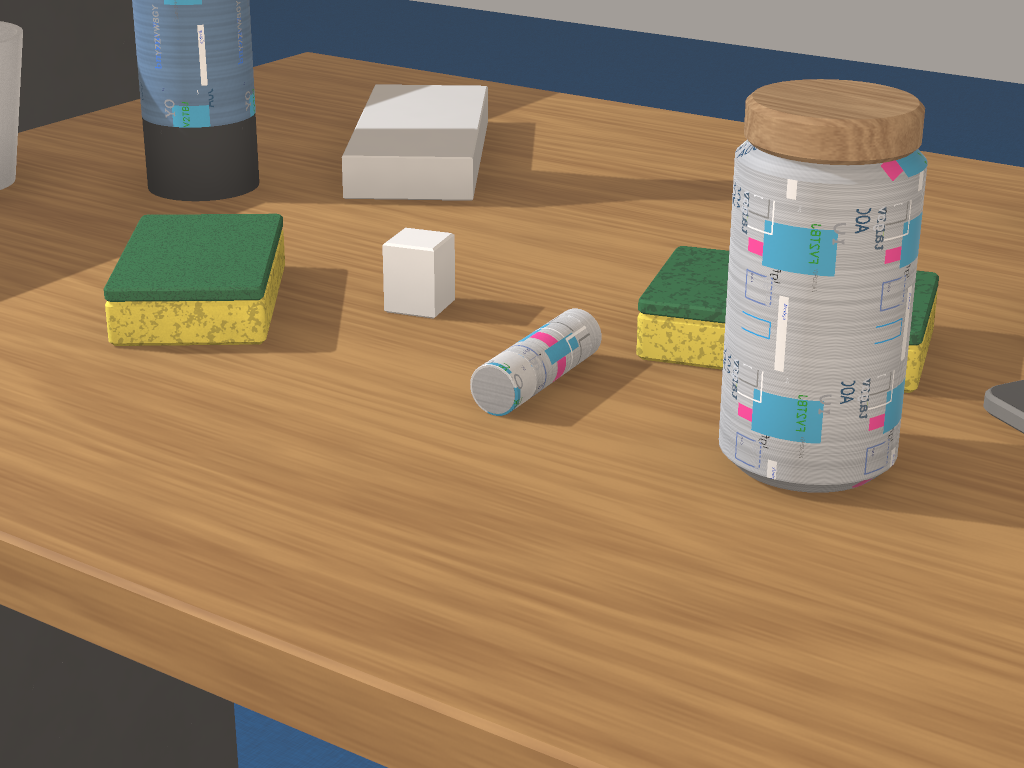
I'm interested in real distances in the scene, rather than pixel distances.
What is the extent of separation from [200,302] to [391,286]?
0.283 feet

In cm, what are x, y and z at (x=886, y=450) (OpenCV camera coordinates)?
(13.1, 2.3, 59.9)

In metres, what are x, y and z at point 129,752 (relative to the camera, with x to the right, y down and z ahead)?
(-0.323, 0.312, 1.453)

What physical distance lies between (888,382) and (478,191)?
38.6 cm

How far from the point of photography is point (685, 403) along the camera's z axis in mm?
671

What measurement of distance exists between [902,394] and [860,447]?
1.06 inches

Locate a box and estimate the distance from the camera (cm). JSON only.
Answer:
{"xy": [417, 143], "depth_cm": 92.7}

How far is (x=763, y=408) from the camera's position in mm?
590

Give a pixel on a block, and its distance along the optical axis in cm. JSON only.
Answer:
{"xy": [419, 272], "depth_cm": 74.6}

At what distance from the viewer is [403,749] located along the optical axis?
0.493 metres

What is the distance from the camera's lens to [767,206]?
0.564m

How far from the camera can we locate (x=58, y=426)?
649mm

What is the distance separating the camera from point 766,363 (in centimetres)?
58.3

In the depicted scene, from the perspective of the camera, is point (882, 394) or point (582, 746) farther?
point (882, 394)

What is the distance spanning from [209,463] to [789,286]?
0.216 meters

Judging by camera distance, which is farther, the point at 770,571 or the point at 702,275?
the point at 702,275

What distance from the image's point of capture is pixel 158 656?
0.544 meters

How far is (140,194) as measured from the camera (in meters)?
0.920

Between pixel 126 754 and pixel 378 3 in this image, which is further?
pixel 378 3
